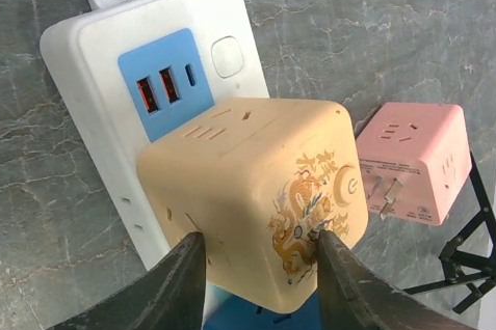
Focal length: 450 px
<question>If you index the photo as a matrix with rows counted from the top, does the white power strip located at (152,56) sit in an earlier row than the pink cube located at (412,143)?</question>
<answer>yes</answer>
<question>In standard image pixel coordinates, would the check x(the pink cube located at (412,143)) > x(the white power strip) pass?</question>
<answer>yes</answer>
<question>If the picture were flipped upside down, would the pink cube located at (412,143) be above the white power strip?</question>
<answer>yes</answer>
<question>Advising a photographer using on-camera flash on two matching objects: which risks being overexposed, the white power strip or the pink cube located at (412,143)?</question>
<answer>the white power strip</answer>
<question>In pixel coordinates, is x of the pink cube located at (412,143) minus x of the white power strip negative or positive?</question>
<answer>positive</answer>
